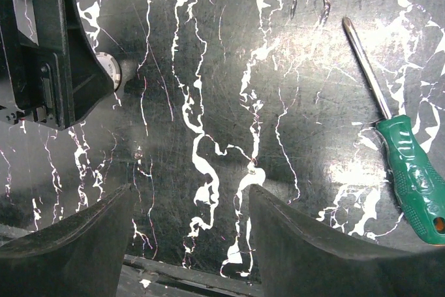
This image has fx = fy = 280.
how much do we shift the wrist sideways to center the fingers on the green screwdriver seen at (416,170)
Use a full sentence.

The sideways correction needed to align the end effector with the green screwdriver seen at (416,170) is 14.3 centimeters to the right.

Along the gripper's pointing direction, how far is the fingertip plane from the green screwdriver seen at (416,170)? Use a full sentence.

Along the tool axis, the green screwdriver seen at (416,170) sits beyond the tool tip by 2.2 centimeters.

